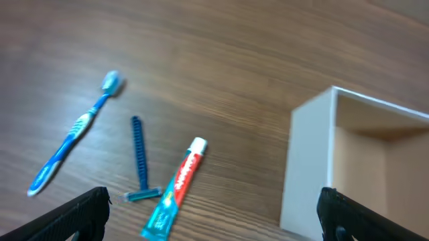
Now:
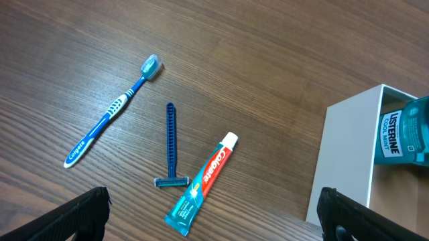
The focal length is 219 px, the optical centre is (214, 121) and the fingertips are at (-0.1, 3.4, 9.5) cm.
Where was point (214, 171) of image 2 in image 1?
[186, 178]
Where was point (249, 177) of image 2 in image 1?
[222, 178]
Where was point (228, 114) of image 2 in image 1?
[195, 120]
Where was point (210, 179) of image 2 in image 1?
[183, 185]
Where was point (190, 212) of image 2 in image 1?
[165, 222]
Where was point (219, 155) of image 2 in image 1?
[189, 161]
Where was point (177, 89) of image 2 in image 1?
[142, 101]
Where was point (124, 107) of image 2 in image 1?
[88, 126]
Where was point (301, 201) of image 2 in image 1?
[277, 196]
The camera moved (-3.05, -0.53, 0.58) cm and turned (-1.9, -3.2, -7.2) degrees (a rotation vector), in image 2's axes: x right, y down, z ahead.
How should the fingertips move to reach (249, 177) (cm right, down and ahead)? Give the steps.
Same point in image 1: (222, 178)
Lens distortion: small
Without the rotation = (222, 178) rotated by (1.9, 3.2, 7.2) degrees = (227, 172)
Shift in x = 227 - 249 = -22 px
Pixels from centre = 227 - 214 = 13 px
Depth = (focal length * move right - pixels from centre * move ahead) / shift = (219 * (-3.05) - 13 * 0.58) / (-22) = (-667.95 - 7.54) / (-22) = -675.49 / (-22) = 30.7 cm
Right of the camera = (x - centre x) * depth / focal length = (249 - 214) * 30.7 / 219 = 4.9 cm
Down from the camera = (y - centre y) * depth / focal length = (177 - 121) * 30.7 / 219 = 7.9 cm
Offset = (right, down, depth) - fingertips = (4.9, 7.9, 30.7) - (-0.1, 3.4, 9.5) = (5.0, 4.5, 21.2) cm
Between the fingers? no
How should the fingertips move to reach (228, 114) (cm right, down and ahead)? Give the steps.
Same point in image 1: (195, 120)
Lens distortion: small
Without the rotation = (195, 120) rotated by (1.9, 3.2, 7.2) degrees = (208, 111)
Shift in x = 208 - 228 = -20 px
Pixels from centre = 208 - 214 = -6 px
Depth = (focal length * move right - pixels from centre * move ahead) / shift = (219 * (-3.05) - (-6) * 0.58) / (-20) = (-667.95 - (-3.48)) / (-20) = -664.47 / (-20) = 33.2 cm
Right of the camera = (x - centre x) * depth / focal length = (228 - 214) * 33.2 / 219 = 2.1 cm
Down from the camera = (y - centre y) * depth / focal length = (114 - 121) * 33.2 / 219 = -1.1 cm
Offset = (right, down, depth) - fingertips = (2.1, -1.1, 33.2) - (-0.1, 3.4, 9.5) = (2.2, -4.5, 23.7) cm
Between the fingers? no
